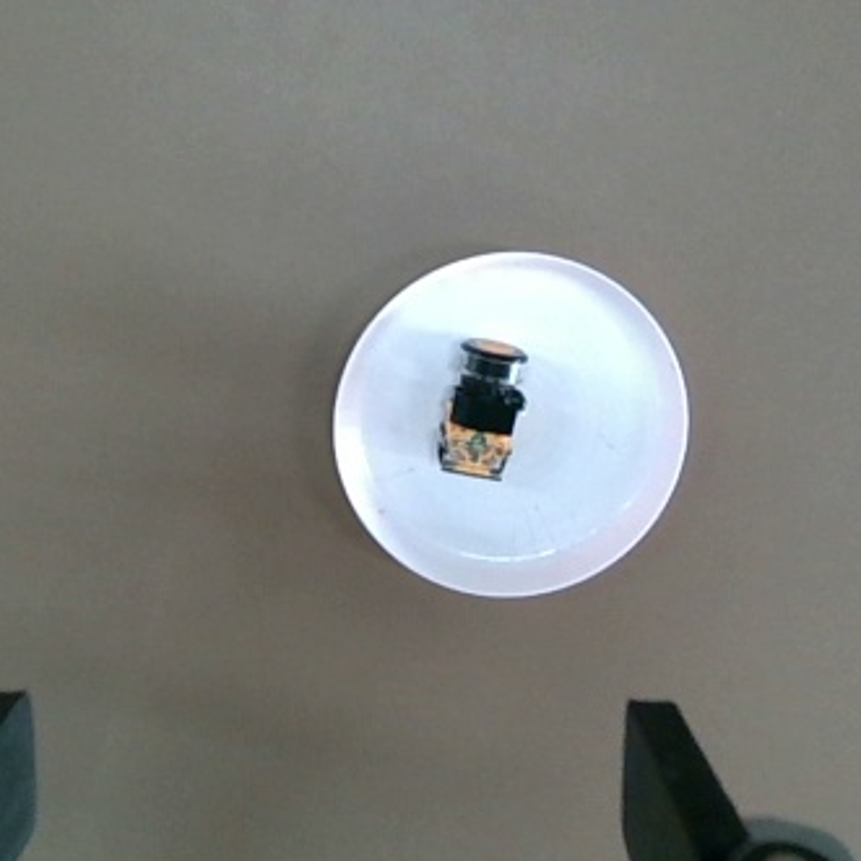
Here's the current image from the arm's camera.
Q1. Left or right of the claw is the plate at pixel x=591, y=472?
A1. right

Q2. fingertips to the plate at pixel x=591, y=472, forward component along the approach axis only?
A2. 37.9 cm

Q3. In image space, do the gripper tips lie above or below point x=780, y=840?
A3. above

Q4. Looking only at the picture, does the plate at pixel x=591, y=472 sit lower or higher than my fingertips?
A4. higher

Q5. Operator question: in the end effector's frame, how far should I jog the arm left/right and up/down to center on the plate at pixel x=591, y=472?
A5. 11.6 cm right, 4.6 cm down

